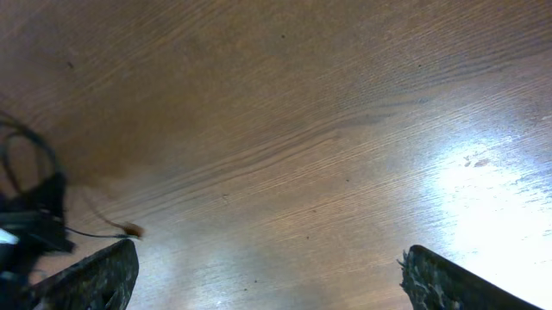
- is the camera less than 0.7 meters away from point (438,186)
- Yes.
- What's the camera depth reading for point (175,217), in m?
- 0.387 meters.
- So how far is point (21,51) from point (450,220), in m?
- 0.554 meters.
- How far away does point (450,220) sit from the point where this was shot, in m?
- 0.327 meters.
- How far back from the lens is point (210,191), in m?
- 0.364 meters.
